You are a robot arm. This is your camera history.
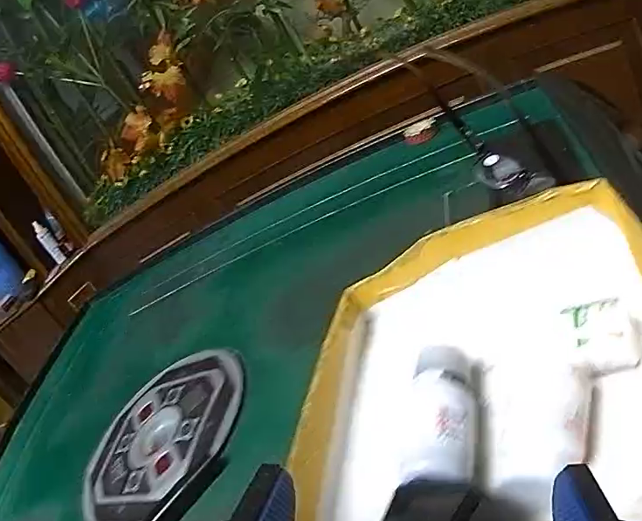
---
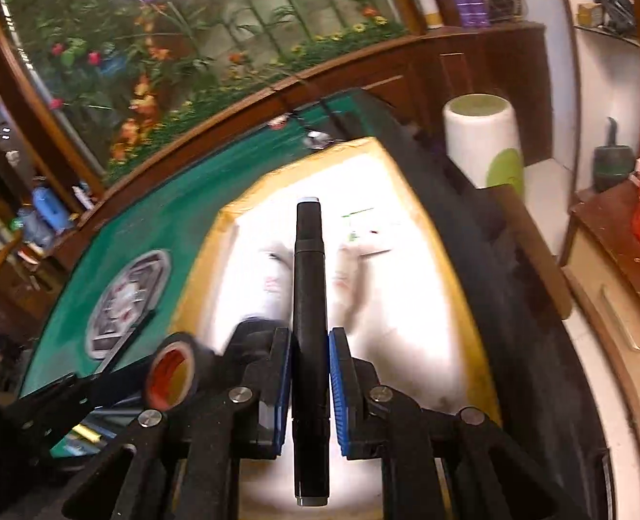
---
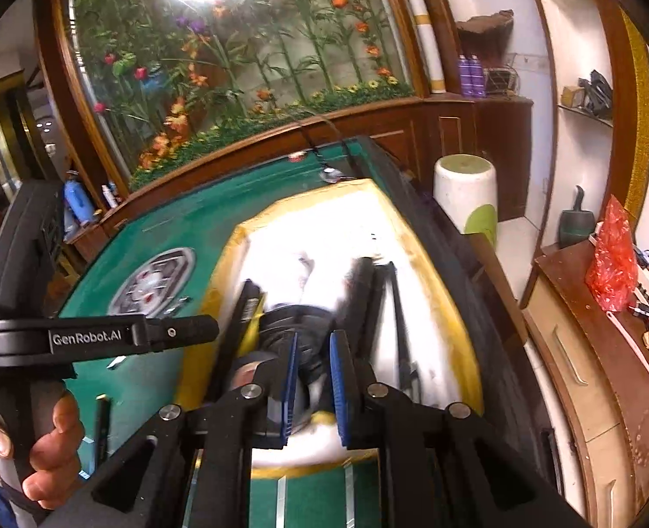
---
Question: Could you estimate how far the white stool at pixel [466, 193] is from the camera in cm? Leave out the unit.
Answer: 93.3

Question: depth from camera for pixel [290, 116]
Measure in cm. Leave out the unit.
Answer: 117.8

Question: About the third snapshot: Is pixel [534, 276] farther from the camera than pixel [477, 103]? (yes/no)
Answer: no

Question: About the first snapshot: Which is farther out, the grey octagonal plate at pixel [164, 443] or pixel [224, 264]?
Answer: pixel [224, 264]

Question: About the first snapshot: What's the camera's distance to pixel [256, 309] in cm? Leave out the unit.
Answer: 49.8

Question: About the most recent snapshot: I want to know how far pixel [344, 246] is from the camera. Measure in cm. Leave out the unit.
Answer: 25.0

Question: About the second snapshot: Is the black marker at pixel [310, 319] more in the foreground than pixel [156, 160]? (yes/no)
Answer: yes

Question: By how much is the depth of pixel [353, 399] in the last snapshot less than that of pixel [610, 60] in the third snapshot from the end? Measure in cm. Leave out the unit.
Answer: 104.1

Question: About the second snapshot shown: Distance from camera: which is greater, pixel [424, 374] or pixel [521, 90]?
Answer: pixel [521, 90]

